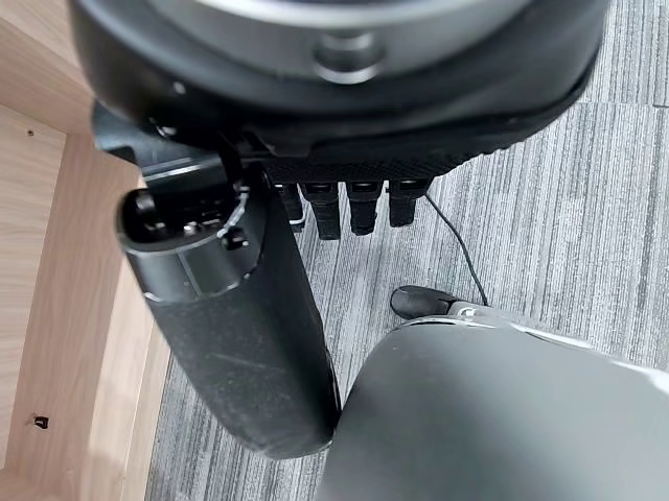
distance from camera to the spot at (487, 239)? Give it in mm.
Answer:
545 millimetres
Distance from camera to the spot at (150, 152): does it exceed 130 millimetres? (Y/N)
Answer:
N
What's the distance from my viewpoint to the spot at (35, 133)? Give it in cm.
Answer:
62.0 centimetres
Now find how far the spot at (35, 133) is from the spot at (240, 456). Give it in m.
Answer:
0.752 metres
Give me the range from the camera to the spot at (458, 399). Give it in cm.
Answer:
8.4 centimetres
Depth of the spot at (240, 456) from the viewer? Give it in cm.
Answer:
61.1 centimetres
